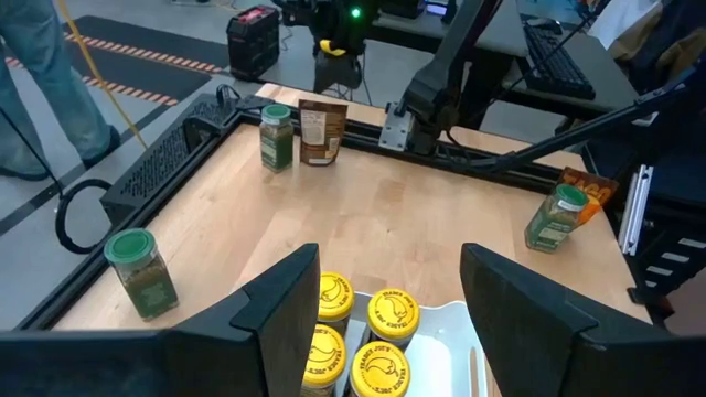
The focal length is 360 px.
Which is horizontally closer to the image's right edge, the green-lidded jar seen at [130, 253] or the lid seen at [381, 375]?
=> The lid
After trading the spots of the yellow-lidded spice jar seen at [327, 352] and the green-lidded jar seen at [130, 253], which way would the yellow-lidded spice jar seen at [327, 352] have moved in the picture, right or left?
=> Left
